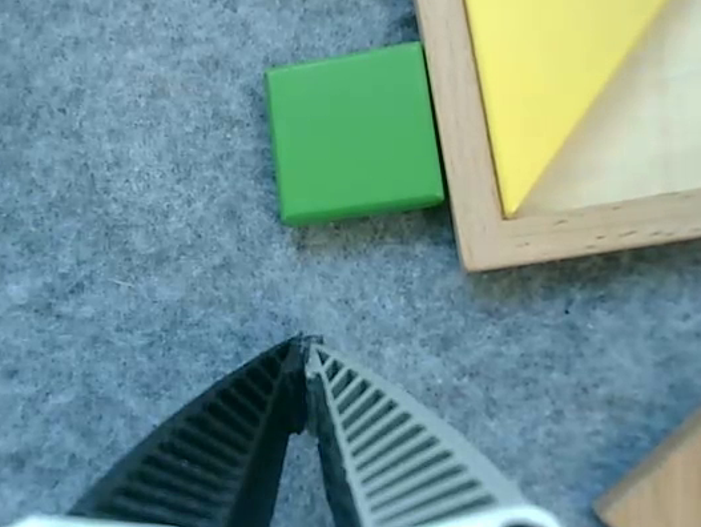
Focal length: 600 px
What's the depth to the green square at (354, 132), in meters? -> 0.124 m
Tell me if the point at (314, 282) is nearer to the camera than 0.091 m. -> no
